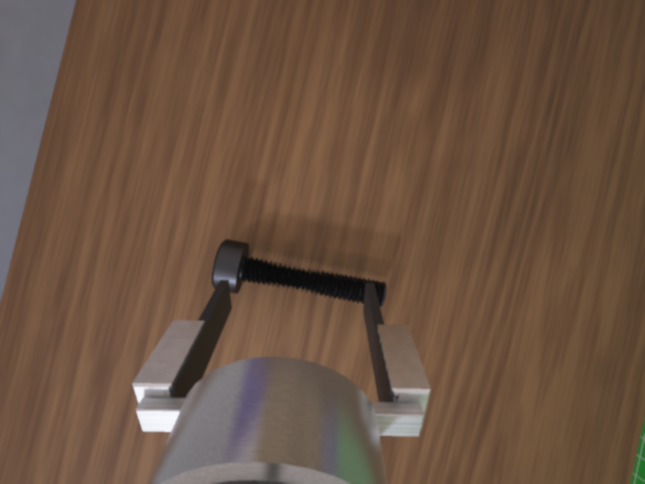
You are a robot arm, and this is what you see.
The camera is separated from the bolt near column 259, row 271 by 23.2 centimeters.
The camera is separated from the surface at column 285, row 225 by 26.2 centimeters.
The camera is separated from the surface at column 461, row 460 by 27.1 centimeters.
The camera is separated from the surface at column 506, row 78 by 27.4 centimeters.
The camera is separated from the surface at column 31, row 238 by 24.9 centimeters.
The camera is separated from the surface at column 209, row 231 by 25.8 centimeters.
